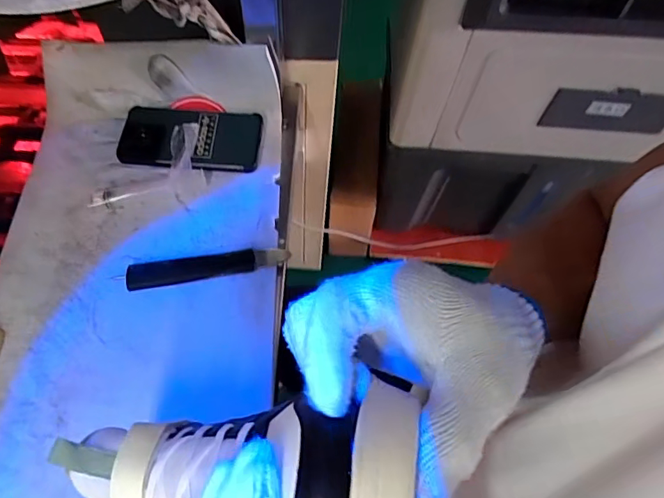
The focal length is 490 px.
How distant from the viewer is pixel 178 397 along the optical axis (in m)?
0.455

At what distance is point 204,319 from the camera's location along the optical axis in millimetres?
491

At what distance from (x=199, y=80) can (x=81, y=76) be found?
0.486ft

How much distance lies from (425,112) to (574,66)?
213 millimetres

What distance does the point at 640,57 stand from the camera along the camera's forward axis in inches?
26.81

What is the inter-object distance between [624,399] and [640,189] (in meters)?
0.102

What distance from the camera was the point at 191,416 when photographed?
0.447 m

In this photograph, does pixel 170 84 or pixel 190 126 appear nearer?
pixel 190 126

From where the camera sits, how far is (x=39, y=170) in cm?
53.0

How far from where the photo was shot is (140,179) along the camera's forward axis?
0.536m

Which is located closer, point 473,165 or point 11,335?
point 11,335

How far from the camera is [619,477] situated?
231 mm

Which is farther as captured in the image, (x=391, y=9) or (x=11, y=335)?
(x=391, y=9)

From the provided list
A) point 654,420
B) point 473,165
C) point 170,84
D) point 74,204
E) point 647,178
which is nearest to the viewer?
point 654,420

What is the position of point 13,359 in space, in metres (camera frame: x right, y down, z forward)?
(-0.306, 0.105, 0.451)

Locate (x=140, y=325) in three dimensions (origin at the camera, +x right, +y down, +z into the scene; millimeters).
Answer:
(-193, 75, 479)

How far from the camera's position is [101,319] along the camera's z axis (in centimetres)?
47.6

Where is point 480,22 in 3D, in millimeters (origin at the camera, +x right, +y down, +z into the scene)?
(190, -294, 628)

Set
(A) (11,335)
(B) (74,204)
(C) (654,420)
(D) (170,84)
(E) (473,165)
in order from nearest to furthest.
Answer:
(C) (654,420) → (A) (11,335) → (B) (74,204) → (D) (170,84) → (E) (473,165)

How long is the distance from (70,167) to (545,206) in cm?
92.1

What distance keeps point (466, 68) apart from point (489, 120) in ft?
0.417

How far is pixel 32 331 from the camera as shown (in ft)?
1.516

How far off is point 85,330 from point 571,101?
2.436ft
